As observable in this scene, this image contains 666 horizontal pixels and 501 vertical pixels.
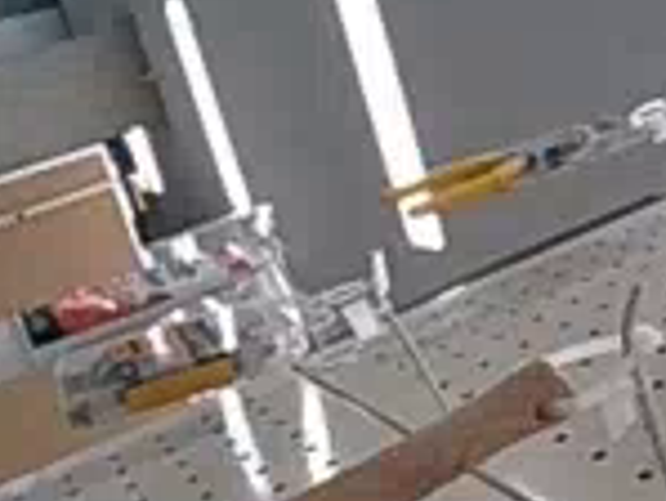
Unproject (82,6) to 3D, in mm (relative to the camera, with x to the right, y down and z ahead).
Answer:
(-1405, -1380, 5671)

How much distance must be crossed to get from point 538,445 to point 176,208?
5.363 metres

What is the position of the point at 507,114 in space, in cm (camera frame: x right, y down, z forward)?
(47.0, -36.5, 258.3)

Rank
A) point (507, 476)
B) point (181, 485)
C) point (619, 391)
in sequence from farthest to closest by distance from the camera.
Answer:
point (181, 485) > point (507, 476) > point (619, 391)

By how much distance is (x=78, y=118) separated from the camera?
5561 millimetres

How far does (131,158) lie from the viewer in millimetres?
5686

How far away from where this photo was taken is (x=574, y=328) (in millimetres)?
553

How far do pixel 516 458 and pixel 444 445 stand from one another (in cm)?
17.7

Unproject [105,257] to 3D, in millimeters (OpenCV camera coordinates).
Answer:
(-798, 26, 3518)

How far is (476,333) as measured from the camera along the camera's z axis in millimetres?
596

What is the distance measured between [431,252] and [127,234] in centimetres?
108.7

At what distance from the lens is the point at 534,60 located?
2.386 m

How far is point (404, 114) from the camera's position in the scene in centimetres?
313.6

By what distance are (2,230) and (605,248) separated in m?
3.038

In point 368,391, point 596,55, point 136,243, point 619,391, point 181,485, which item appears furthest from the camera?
point 136,243

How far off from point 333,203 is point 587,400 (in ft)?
12.205

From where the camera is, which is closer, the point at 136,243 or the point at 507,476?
the point at 507,476

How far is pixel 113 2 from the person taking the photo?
18.391 feet

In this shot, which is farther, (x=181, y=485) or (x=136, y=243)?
(x=136, y=243)

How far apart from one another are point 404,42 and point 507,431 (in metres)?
2.791

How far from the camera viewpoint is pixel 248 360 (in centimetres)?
40.5

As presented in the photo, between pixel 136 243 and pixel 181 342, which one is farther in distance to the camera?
pixel 136 243

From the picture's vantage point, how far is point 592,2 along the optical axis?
2118mm
